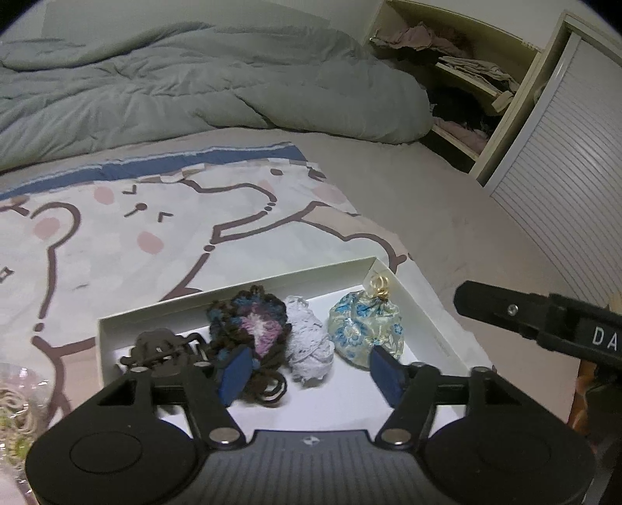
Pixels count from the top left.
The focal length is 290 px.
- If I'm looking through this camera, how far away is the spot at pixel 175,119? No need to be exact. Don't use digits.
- fifty-one centimetres
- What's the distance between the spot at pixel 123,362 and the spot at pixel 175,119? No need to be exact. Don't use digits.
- fifty-five centimetres
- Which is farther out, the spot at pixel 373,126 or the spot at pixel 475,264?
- the spot at pixel 373,126
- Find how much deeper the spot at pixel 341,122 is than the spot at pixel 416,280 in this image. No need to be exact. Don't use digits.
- thirty-six centimetres
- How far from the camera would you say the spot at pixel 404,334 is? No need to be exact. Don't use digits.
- thirty-three centimetres
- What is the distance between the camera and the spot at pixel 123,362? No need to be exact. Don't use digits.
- nineteen centimetres
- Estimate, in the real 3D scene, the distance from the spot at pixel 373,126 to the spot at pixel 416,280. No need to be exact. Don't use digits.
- sixty-five centimetres
